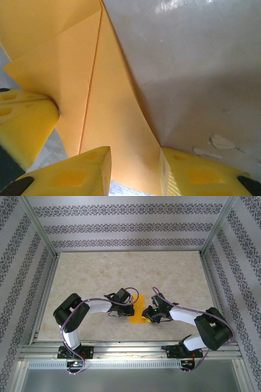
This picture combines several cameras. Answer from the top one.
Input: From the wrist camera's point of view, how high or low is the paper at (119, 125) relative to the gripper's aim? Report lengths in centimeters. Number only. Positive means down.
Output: -1
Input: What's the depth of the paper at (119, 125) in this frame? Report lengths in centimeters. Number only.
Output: 10
